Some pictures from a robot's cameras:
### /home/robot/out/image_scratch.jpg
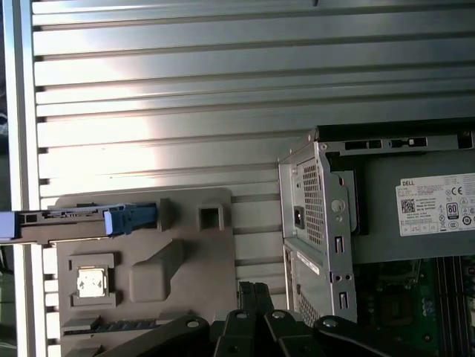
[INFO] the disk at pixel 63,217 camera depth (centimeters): 21.6
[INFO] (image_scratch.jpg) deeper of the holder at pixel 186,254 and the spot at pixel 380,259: holder at pixel 186,254
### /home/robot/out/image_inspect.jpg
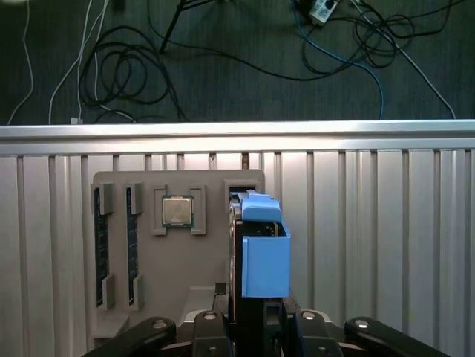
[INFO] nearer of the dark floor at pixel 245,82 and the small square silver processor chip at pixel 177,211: small square silver processor chip
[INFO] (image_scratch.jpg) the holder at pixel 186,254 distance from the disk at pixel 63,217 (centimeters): 17.4
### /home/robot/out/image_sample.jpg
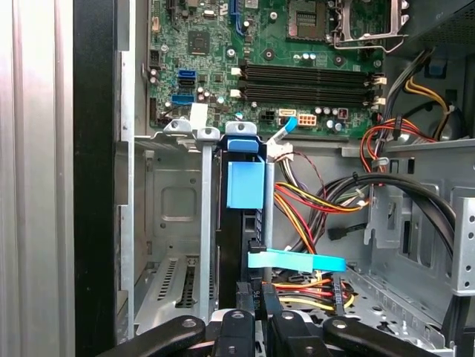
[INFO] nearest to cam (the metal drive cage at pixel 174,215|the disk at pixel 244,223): disk
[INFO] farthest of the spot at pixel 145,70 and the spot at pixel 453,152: spot at pixel 145,70
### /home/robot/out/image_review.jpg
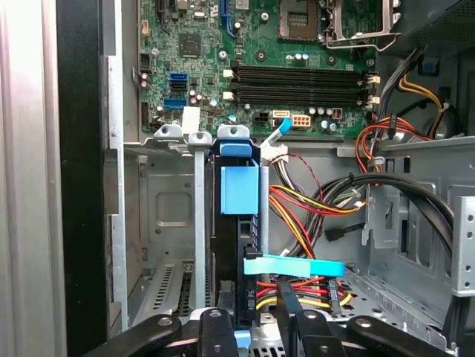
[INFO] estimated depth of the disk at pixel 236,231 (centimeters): 16.6
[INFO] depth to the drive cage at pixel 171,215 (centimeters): 30.9
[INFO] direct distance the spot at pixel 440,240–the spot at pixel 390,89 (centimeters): 16.1
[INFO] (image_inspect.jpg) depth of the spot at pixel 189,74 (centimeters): 120.2
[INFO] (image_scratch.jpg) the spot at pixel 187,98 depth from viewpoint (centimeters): 37.8
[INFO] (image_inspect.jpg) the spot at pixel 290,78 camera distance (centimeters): 120.6
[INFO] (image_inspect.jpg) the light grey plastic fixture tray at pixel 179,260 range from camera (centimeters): 35.5
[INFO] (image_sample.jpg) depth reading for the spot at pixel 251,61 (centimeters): 29.7
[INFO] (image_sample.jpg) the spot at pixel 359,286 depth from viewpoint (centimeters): 28.7
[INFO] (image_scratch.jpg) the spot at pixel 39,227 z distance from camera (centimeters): 21.4
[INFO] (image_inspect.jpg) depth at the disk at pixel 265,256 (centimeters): 11.3
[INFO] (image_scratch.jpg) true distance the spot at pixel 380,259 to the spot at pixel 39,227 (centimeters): 25.3
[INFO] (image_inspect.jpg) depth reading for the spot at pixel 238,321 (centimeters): 11.6
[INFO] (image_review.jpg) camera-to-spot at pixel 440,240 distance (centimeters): 22.5
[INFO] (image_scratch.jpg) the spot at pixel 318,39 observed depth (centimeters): 38.5
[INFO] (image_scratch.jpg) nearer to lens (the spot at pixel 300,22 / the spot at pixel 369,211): spot at pixel 369,211
